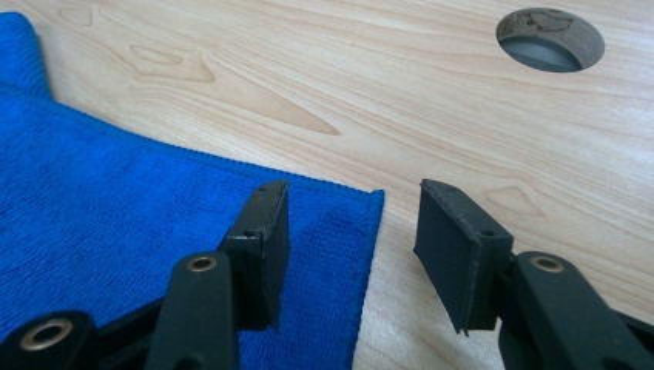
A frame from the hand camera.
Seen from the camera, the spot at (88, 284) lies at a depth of 9.9 centimeters.
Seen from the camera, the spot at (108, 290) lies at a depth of 9.8 centimeters.
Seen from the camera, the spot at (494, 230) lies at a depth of 6.9 centimeters.
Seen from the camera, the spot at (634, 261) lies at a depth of 11.1 centimeters.
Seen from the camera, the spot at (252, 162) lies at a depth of 14.1 centimeters.
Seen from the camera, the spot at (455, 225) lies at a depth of 7.5 centimeters.
